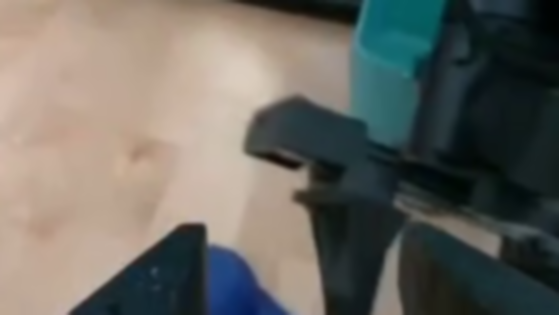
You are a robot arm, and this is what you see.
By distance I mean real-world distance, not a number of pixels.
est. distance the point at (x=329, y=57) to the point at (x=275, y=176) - 158 mm.
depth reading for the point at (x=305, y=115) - 257 mm.
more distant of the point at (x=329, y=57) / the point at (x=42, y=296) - The point at (x=329, y=57).
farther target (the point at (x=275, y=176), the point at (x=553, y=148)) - The point at (x=275, y=176).
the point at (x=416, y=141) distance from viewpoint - 290 mm.
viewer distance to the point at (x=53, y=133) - 432 mm.
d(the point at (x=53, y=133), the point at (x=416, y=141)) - 243 mm.
